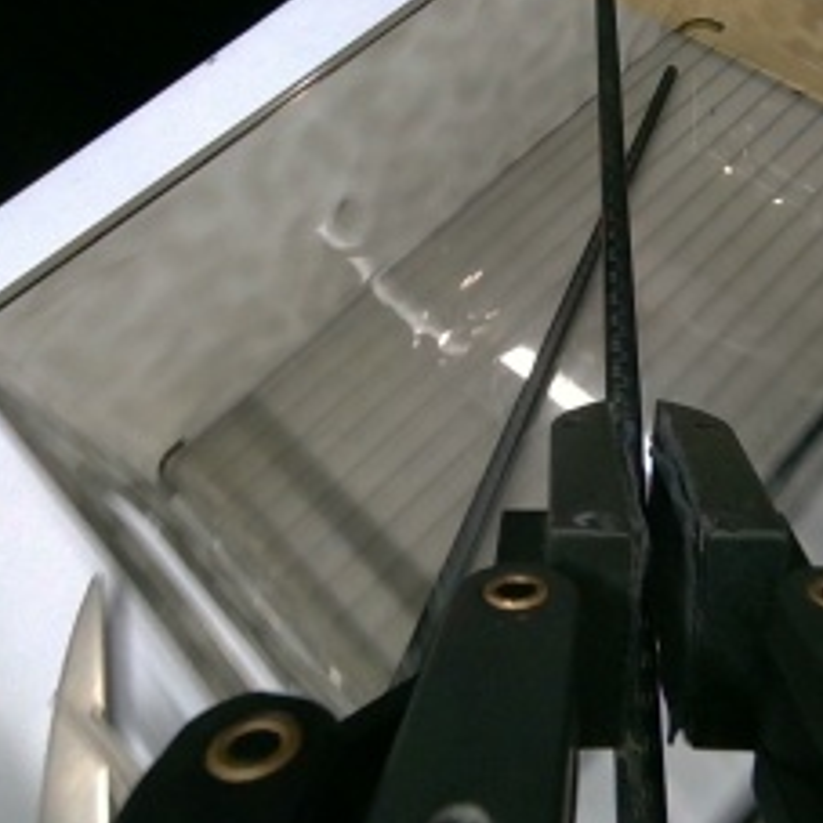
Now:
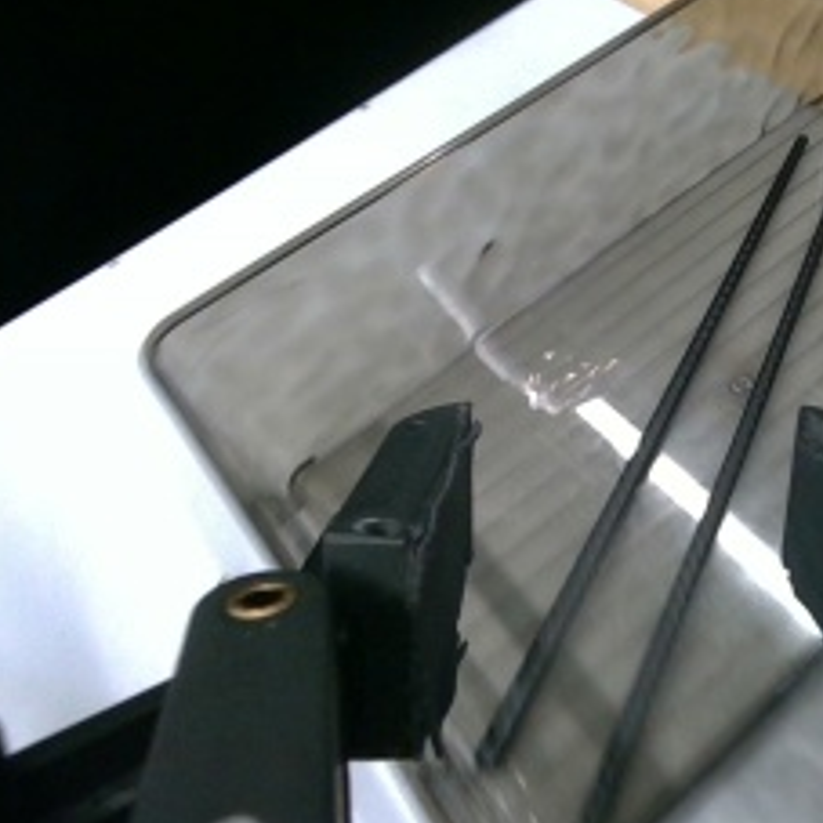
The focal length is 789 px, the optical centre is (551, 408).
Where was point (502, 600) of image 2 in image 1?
[389, 566]
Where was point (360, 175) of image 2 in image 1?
[213, 135]
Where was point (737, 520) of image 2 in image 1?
hidden
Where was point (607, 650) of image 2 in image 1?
hidden
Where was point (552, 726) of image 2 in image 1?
hidden
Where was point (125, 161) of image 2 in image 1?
out of view
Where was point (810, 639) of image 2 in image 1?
hidden
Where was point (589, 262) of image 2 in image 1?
[458, 211]
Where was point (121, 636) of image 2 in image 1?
out of view
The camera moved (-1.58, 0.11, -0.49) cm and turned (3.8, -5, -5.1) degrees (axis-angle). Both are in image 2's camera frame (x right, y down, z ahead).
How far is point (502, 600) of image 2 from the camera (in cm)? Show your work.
In image 1: (389, 566)
Lens distortion: small
Corrected for the turn = (389, 566) rotated by (-3.8, 5, 5.1) degrees = (442, 606)
Disparity in x = 442 - 502 = -60 px
Pixels from centre = 442 - 551 = -109 px
Depth = (focal length · move right - pixels from centre · move ahead) / disparity = (789 · (-1.58) - (-109) · (-0.49)) / (-60) = (-1246.62 - 53.41) / (-60) = -1300.03 / (-60) = 21.7 cm
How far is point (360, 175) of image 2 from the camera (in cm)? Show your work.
In image 1: (213, 135)
Lens distortion: small
Corrected for the turn = (213, 135) rotated by (-3.8, 5, 5.1) degrees = (319, 175)
Disparity in x = 319 - 360 = -41 px
Pixels from centre = 319 - 551 = -232 px
Depth = (focal length · move right - pixels from centre · move ahead) / disparity = (789 · (-1.58) - (-232) · (-0.49)) / (-41) = (-1246.62 - 113.68) / (-41) = -1360.3 / (-41) = 33.2 cm
